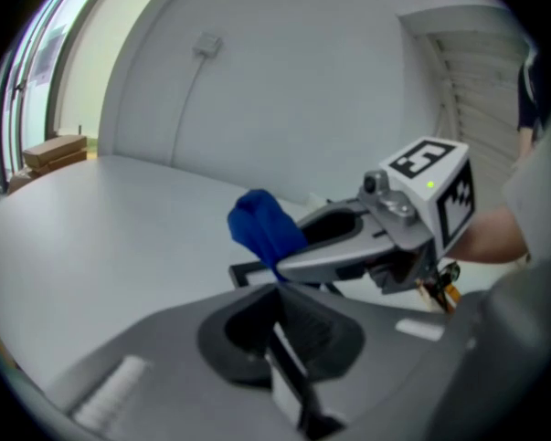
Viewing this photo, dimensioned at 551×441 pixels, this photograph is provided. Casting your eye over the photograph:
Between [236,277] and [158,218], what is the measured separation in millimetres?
181

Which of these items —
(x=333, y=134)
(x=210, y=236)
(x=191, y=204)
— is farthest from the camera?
(x=333, y=134)

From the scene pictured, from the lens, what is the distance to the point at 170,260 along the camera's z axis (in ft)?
0.507

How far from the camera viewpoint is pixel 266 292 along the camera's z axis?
0.094m

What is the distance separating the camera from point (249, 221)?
0.115 meters

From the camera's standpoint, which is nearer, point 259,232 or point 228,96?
point 259,232

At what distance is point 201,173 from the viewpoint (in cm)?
51.2

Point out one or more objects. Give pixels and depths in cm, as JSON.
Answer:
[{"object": "cloth", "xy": [264, 226], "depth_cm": 11.7}]

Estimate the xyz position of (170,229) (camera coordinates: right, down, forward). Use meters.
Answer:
(-0.176, 0.016, 0.198)

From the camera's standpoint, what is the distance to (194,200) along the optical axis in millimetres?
303

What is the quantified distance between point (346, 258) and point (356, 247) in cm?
1.2

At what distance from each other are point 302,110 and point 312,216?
0.568 metres

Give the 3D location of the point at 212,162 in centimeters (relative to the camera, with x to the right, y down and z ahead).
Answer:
(-25.5, -23.6, 50.1)

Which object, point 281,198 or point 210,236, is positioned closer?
point 210,236

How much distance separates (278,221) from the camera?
0.122 m

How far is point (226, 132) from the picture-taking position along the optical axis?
1.507ft

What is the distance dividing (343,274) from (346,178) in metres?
0.760

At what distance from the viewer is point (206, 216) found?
0.267 m
